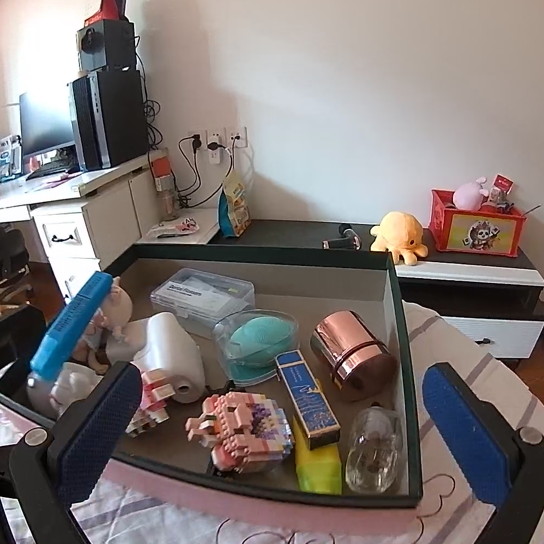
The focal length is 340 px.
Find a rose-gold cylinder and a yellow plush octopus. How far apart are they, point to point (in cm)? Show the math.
Rose-gold cylinder: pixel (355, 352), depth: about 21.5 cm
Yellow plush octopus: pixel (398, 230), depth: about 100.1 cm
Gap across the image: about 36.8 cm
Depth gap = 100.1 - 21.5 = 78.6 cm
Straight-line distance = sqrt(gap across the image^2 + depth gap^2) = sqrt(36.8^2 + 78.6^2) = 86.8 cm
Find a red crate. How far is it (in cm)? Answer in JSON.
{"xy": [477, 224], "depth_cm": 99.5}
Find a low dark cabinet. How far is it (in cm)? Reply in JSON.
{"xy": [466, 257], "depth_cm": 102.3}
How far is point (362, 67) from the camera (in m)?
1.027
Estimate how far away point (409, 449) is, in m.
0.138
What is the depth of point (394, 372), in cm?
21.7
